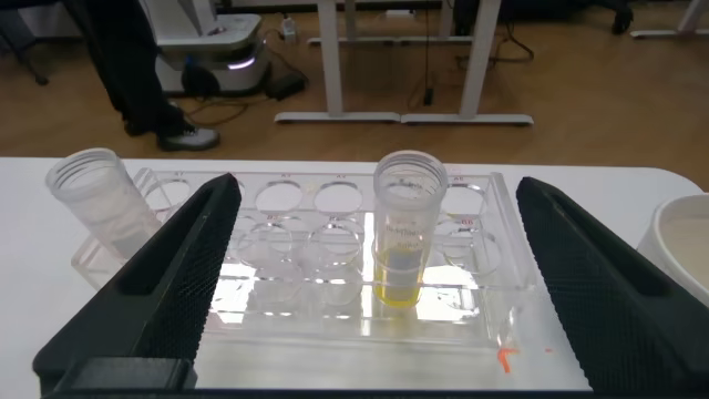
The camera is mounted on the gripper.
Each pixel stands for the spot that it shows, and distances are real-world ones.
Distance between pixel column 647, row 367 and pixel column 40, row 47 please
3.63 metres
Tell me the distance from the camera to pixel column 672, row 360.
0.08 metres
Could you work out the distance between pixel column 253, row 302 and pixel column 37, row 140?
2.12 metres
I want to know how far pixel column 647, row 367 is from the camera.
0.08 metres
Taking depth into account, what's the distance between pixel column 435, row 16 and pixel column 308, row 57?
1.10 metres
